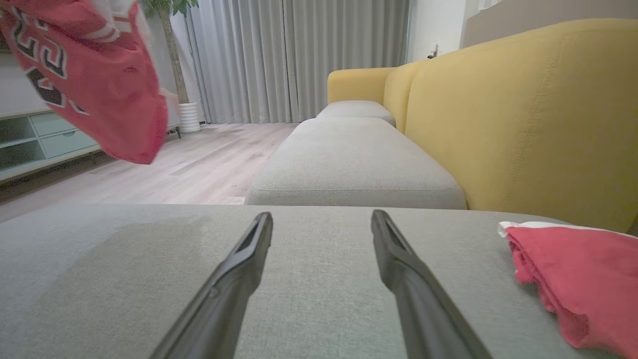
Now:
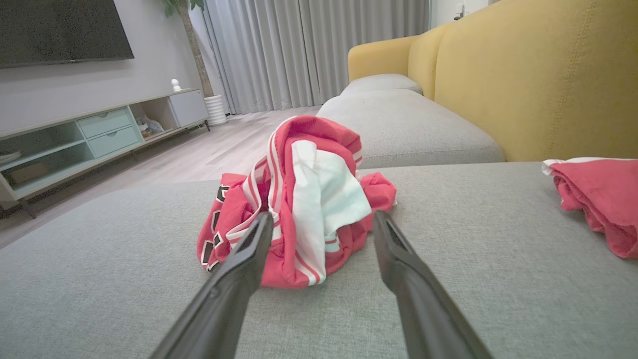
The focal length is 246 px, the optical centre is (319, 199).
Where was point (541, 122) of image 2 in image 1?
[500, 170]
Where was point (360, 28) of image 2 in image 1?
[341, 50]
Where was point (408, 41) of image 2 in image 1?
[385, 71]
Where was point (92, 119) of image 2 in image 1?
[48, 116]
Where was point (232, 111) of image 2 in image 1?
[207, 120]
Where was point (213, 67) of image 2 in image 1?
[191, 73]
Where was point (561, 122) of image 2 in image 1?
[519, 173]
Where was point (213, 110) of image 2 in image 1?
[186, 117]
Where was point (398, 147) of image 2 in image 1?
[363, 182]
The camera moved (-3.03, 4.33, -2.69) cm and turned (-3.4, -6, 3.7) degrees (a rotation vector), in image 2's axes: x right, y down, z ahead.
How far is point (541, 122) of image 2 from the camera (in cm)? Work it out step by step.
In image 1: (500, 170)
Lens distortion: too large to triangulate
Depth ≈ 49.3 cm
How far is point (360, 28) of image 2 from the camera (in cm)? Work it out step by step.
In image 1: (341, 50)
Lens distortion: small
Without the rotation = (341, 50) rotated by (3.4, 6, -3.7) degrees = (358, 25)
Disparity in y = 25 - 28 = -3 px, too small to triangulate
Depth ≈ 313.0 cm
